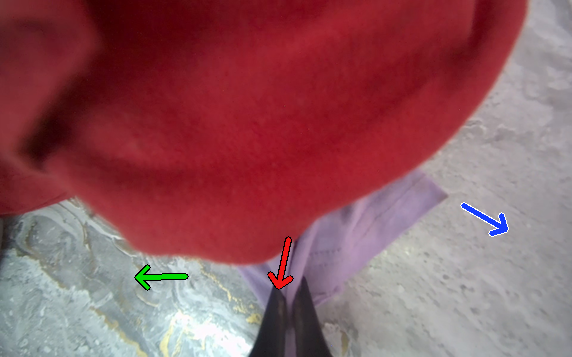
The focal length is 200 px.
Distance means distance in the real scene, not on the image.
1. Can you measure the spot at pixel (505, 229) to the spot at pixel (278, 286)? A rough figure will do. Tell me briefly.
I get 4 inches.
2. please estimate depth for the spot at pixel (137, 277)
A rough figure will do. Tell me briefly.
Approximately 4 inches.
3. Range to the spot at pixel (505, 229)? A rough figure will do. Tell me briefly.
Somewhere near 4 inches.
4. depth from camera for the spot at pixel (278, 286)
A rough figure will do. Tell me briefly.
3 inches from the camera.
